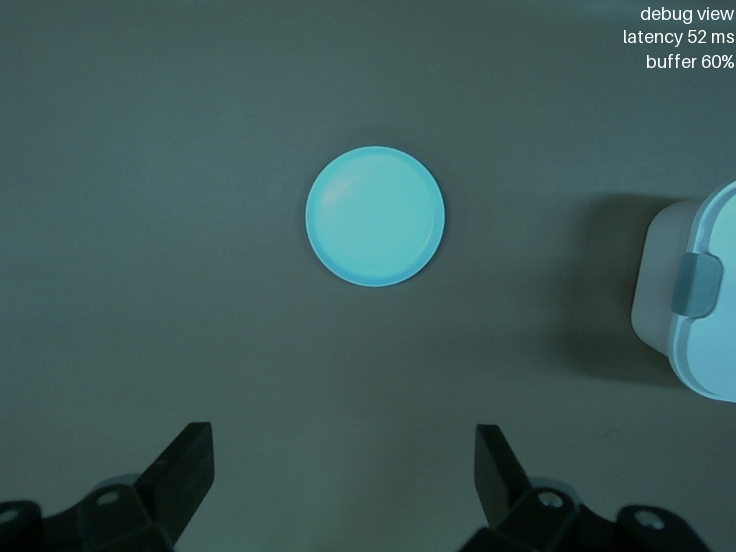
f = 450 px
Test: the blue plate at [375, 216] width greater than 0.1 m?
Yes.

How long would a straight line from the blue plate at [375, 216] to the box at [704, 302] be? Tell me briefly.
Approximately 0.383 m.

